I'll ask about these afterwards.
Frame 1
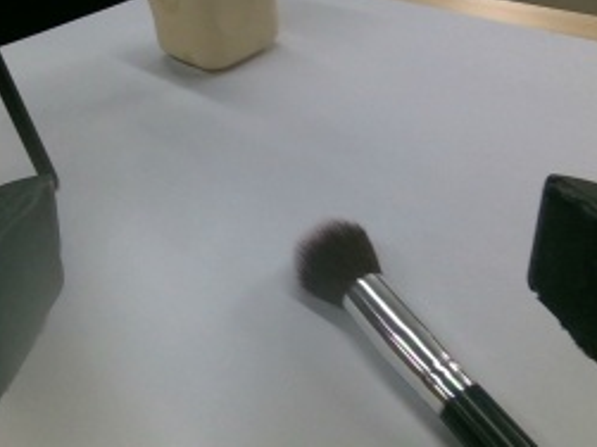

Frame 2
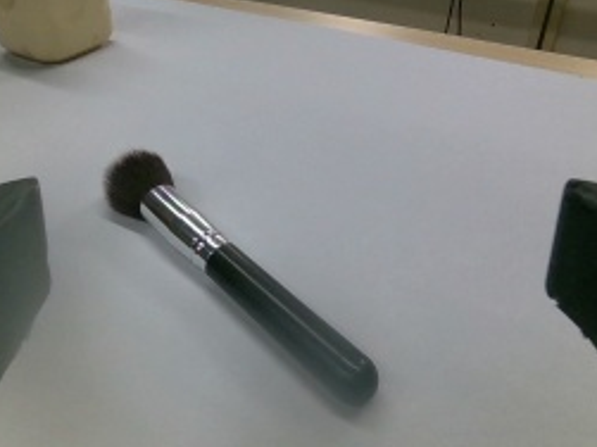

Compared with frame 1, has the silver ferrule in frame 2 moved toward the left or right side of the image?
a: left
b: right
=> a
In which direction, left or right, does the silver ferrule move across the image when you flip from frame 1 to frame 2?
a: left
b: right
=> a
